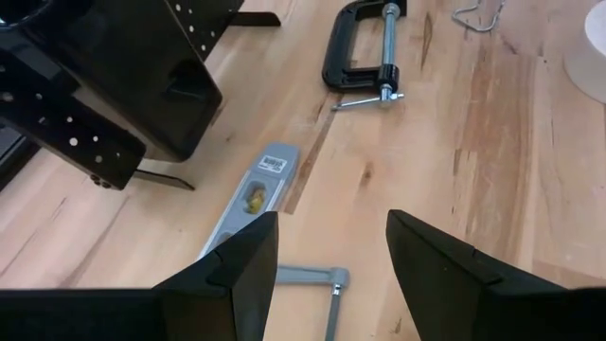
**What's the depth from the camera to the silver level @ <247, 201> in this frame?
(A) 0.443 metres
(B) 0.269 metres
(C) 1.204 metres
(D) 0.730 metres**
(B)

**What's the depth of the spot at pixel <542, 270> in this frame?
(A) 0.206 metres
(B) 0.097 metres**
(A)

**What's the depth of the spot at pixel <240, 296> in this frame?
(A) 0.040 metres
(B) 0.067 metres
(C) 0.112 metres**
(B)

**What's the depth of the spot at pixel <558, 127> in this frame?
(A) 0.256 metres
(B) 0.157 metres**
(A)

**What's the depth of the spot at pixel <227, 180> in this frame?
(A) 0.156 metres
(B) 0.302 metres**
(B)

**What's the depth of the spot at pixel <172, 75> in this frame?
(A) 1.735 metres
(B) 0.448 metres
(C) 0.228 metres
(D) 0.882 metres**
(C)

